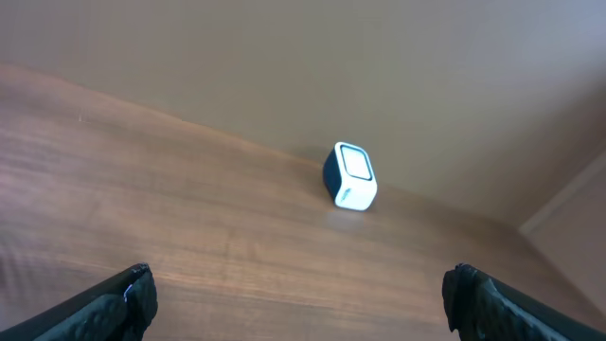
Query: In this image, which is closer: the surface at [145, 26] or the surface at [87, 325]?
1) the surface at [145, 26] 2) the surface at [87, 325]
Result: 2) the surface at [87, 325]
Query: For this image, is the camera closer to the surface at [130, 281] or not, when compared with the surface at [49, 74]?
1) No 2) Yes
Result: 2) Yes
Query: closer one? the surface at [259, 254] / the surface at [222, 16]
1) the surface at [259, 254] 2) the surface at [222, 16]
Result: 1) the surface at [259, 254]
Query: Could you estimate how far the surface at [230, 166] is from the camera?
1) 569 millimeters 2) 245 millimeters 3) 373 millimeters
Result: 1) 569 millimeters
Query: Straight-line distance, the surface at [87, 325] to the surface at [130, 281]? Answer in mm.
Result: 16 millimeters
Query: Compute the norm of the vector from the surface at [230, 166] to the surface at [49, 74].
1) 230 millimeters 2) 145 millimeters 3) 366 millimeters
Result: 3) 366 millimeters
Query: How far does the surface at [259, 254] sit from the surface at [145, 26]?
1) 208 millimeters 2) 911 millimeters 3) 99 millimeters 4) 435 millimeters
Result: 4) 435 millimeters
